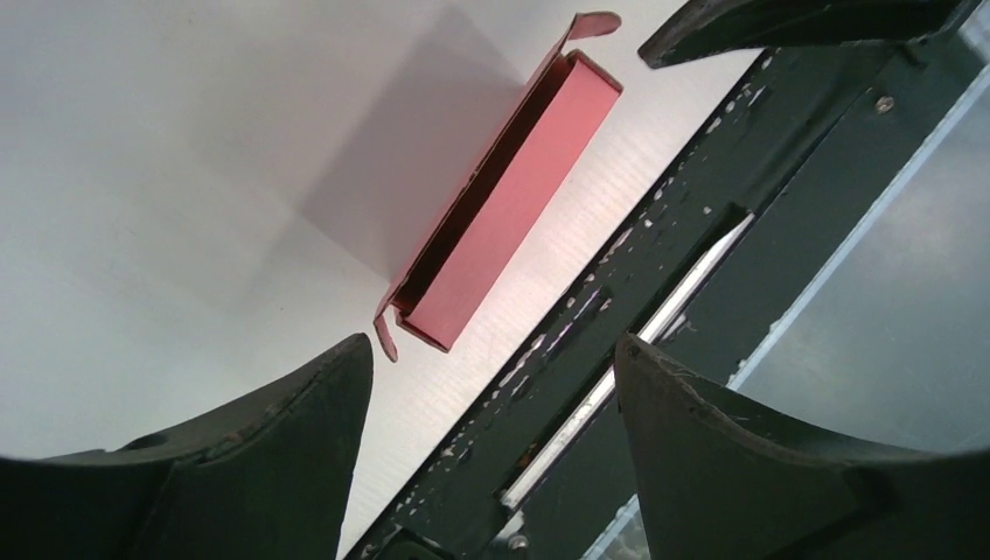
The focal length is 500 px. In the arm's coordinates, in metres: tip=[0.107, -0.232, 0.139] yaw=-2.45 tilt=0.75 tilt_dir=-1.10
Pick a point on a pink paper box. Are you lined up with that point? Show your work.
Pink paper box: at (441, 286)
Going straight down, the gripper lands at: (467, 309)
Error right in the image ≈ -0.010 m
Error up in the image ≈ 0.010 m
Image right, in the arm's axes = (cos(yaw), sin(yaw)) = (cos(-2.45), sin(-2.45)) = (-0.770, -0.638)
Image up, in the arm's axes = (-sin(yaw), cos(yaw)) = (0.638, -0.770)
Move = error right × image right + error up × image up = -0.010 × (-0.770, -0.638) + 0.010 × (0.638, -0.770) = (0.014, -0.001) m
New position = tip + move = (0.107, -0.232) + (0.014, -0.001) = (0.121, -0.233) m
Length of the move = √(0.014² + (-0.001)²) = 0.014 m
Lined up (within 0.02 m)? 0.014 < 0.02, so yes
